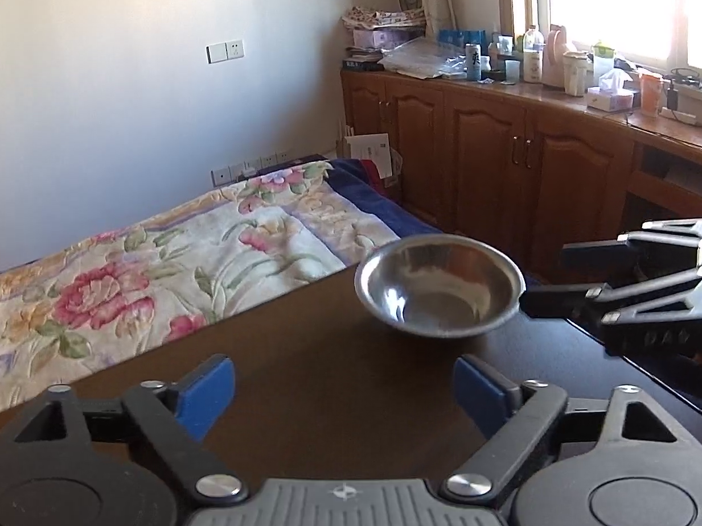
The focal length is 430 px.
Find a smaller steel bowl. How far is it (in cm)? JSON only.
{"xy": [439, 286], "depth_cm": 37.1}
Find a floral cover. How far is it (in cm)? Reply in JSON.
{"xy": [62, 317], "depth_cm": 82.0}
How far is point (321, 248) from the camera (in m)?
0.98
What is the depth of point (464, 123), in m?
1.43
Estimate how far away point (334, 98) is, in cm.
204.8
